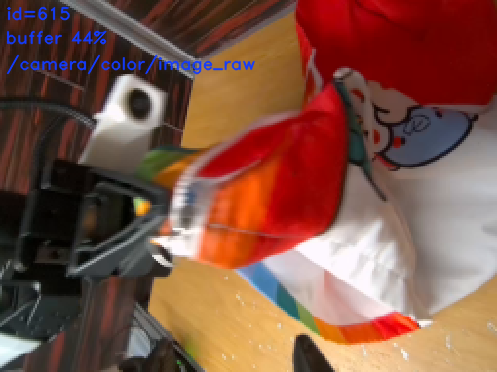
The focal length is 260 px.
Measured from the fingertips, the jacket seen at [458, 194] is 30 cm away.
